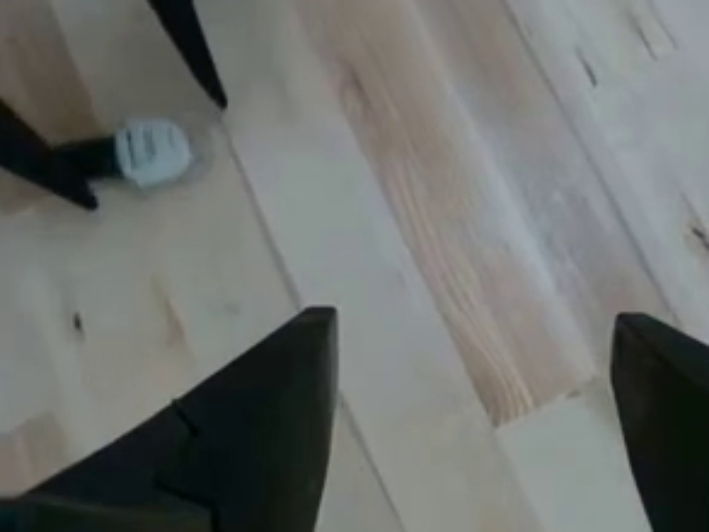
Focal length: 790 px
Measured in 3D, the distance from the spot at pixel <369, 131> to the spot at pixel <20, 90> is 13.7 cm.
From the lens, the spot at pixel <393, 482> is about 28.0 cm away.
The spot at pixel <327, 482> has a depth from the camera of 28.2 cm.
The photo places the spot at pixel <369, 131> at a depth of 29.8 cm.
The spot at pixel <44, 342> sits 29.3 cm from the camera.
